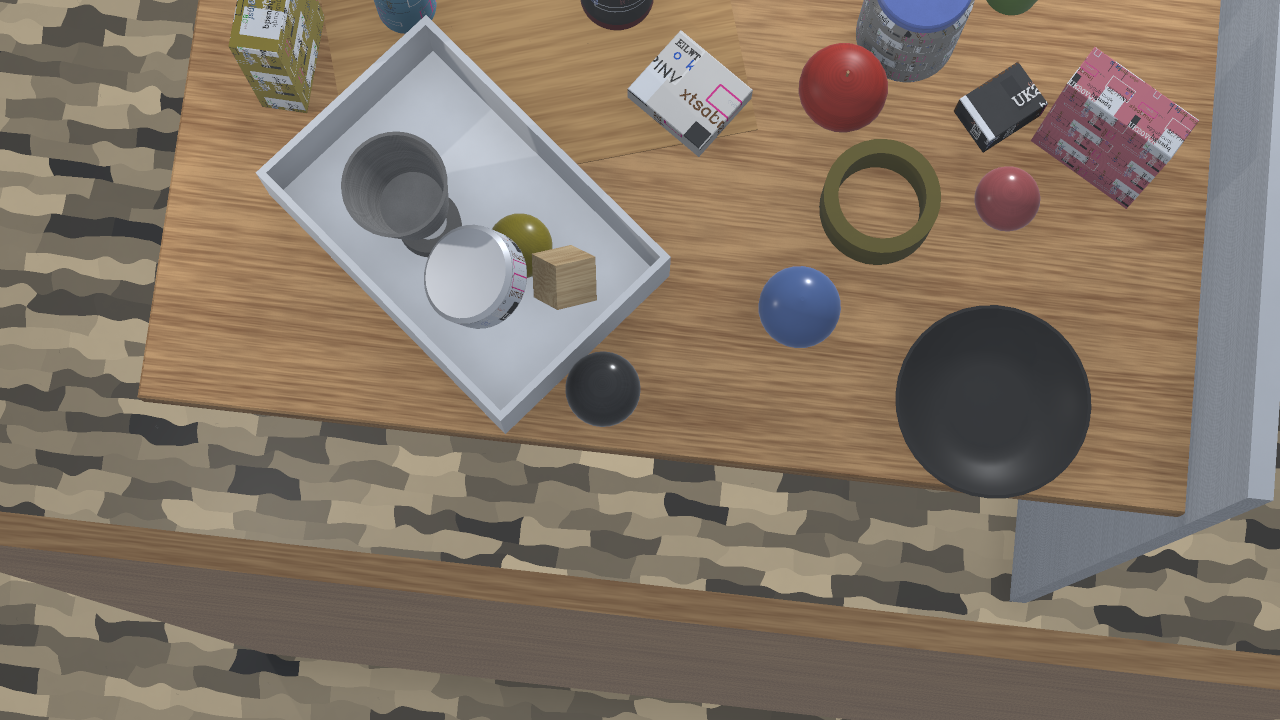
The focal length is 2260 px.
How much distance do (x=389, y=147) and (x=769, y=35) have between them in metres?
0.36

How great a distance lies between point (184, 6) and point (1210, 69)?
1.49m

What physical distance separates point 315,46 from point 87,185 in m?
1.04

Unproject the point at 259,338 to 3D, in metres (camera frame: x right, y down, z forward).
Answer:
(-0.333, -0.019, 1.976)

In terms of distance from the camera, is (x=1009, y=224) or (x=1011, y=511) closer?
(x=1009, y=224)

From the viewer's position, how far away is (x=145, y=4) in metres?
2.99

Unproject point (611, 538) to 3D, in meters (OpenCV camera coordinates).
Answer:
(-0.036, 0.226, 2.863)

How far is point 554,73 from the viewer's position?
201.7 centimetres

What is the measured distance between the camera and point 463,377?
189.2 centimetres

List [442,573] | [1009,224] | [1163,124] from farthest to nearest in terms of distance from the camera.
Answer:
[1009,224]
[1163,124]
[442,573]

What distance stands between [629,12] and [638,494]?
3.316ft

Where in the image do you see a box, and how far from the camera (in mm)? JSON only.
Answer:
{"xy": [689, 93], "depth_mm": 1986}

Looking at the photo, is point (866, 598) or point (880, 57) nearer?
point (880, 57)

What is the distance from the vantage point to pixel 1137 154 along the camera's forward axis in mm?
1871

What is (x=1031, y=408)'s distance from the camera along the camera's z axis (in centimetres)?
196.3

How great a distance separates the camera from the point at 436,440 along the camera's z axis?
2.88 meters

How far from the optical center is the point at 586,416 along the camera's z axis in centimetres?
191.8

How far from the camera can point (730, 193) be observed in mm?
2000
